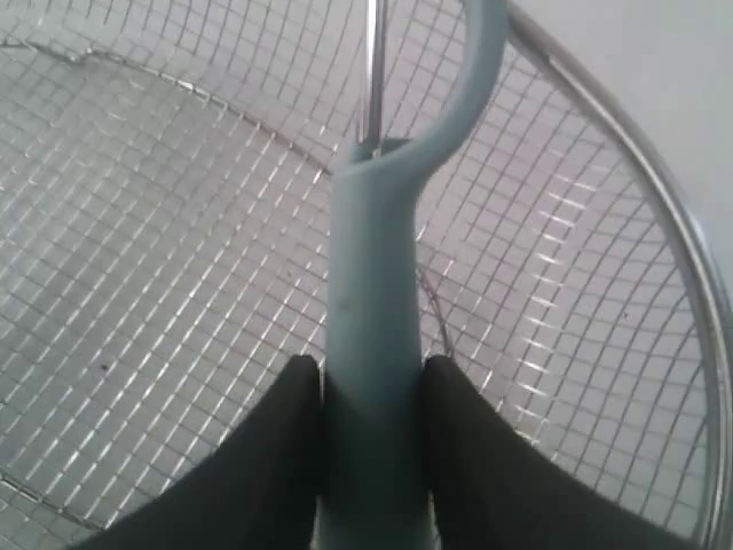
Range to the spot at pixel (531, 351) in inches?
6.9
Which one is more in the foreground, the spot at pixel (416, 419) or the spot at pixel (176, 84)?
spot at pixel (416, 419)
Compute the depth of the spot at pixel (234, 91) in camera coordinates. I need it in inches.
7.5
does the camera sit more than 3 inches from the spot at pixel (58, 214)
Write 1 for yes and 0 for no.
1
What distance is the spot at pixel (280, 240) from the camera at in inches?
7.0
